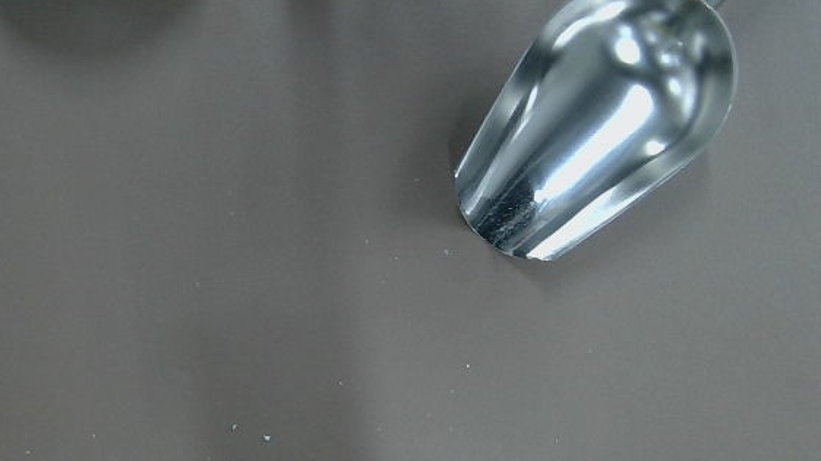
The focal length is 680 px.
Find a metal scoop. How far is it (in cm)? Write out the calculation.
Pixel: (618, 95)
Endpoints: (549, 23), (709, 140)
Size in the image = sqrt((709 - 549)^2 + (140 - 23)^2) = 198 px
Actual size ≈ 9.5 cm
Depth = focal length * actual size / size in the image = 680 * 9.5 / 198 = 32.6 cm
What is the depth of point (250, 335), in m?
0.379
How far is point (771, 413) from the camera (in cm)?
35.1
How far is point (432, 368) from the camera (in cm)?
36.8
